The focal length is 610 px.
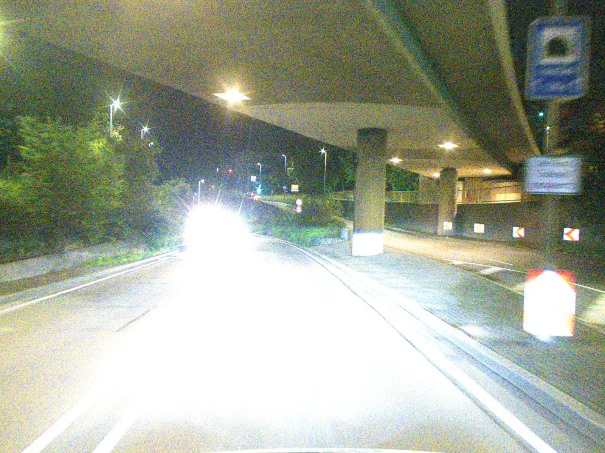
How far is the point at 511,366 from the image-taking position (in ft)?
20.6

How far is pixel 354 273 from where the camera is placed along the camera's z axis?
747 inches

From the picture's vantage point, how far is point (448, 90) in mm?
20498

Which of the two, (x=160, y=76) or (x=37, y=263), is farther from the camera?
(x=160, y=76)

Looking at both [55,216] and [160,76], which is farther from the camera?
[55,216]

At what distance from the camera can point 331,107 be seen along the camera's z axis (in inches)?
846

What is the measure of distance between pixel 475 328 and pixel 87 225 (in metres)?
15.1

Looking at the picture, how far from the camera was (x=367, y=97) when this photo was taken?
63.5ft

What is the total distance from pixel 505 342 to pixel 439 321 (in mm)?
1687

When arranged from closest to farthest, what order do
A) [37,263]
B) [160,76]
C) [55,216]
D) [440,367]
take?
1. [440,367]
2. [37,263]
3. [160,76]
4. [55,216]

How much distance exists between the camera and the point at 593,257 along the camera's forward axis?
23.6m

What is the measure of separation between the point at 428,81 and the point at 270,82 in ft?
15.0

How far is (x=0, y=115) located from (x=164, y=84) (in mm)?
22905

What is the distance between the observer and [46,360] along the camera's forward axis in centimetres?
684

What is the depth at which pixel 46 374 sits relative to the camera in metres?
6.30

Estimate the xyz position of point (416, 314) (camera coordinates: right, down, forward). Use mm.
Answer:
(1977, 1455, 10626)

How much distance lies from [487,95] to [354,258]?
26.8 feet

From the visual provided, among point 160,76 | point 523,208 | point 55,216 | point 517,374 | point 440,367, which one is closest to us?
point 517,374

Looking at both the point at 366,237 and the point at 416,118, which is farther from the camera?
the point at 366,237

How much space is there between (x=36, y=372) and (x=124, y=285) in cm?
911

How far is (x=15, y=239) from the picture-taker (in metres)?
18.5

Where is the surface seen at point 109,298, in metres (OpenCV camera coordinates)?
(-4.00, 1.43, 12.68)

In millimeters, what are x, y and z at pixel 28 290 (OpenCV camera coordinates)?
(-5785, 1283, 12906)
